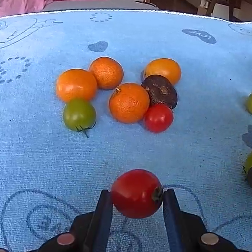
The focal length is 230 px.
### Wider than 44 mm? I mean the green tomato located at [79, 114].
Nope.

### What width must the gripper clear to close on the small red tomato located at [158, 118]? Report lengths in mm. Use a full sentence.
The small red tomato located at [158, 118] is approximately 25 mm in width.

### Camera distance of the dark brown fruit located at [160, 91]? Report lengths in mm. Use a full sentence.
The dark brown fruit located at [160, 91] has a depth from the camera of 224 mm.

